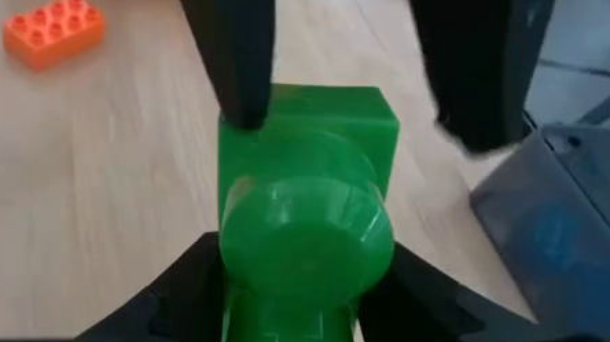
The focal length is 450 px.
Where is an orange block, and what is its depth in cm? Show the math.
Pixel: (58, 30)
Opposite edges: (7, 50), (101, 15)
Span in pixels = √((101 - 7)² + (50 - 15)²) = 100 px
Physical span ≈ 6.8 cm
Depth = focal length × physical span / span in pixels = 450 × 6.8 / 100 = 30.6 cm
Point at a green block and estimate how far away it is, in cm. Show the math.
Pixel: (305, 171)
Opposite edges: (221, 251), (393, 251)
Span in pixels = 393 - 221 = 172 px
Physical span ≈ 2.8 cm
Depth = focal length × physical span / span in pixels = 450 × 2.8 / 172 = 7.3 cm
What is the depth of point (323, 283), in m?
0.070
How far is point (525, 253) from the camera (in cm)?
33.4
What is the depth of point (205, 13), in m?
0.068
